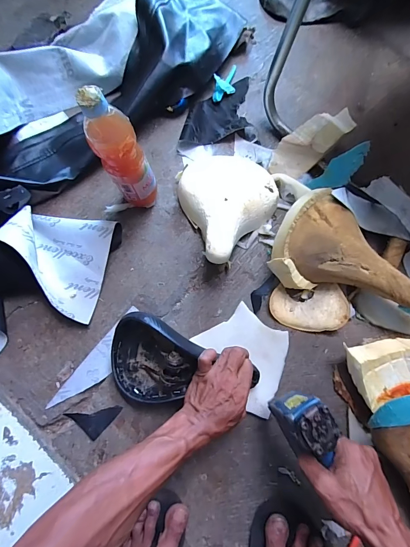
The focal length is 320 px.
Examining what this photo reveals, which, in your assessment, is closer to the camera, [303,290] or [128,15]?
[303,290]

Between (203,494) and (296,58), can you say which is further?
(296,58)

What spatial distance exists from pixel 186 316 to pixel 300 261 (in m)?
0.215

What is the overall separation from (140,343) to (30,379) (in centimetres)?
20.2

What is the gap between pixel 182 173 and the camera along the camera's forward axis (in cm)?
59.7

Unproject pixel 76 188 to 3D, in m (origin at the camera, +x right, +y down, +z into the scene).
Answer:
(-0.252, -0.167, 0.626)

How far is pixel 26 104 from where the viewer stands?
63.8cm

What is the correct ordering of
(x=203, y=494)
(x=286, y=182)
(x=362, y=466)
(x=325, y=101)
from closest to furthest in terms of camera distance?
(x=362, y=466), (x=203, y=494), (x=286, y=182), (x=325, y=101)

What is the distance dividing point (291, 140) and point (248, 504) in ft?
2.034

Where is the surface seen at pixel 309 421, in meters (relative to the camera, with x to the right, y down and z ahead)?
(0.117, 0.166, 0.360)

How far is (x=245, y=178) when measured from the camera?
0.572 m

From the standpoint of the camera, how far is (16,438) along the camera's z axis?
51.3 cm

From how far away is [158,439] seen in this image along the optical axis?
414 mm

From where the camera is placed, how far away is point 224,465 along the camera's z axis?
1.682ft

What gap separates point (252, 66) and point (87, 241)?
0.515 m

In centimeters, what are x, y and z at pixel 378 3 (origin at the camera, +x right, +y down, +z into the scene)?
(37.6, -58.6, 69.4)

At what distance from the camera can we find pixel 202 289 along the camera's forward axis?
0.578 m

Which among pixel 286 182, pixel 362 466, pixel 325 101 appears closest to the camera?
pixel 362 466

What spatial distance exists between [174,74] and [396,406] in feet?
2.161

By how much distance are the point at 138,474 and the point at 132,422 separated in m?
0.166

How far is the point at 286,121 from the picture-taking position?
0.653 metres

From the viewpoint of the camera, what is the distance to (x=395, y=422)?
436 millimetres

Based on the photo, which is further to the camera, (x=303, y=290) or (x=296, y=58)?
(x=296, y=58)
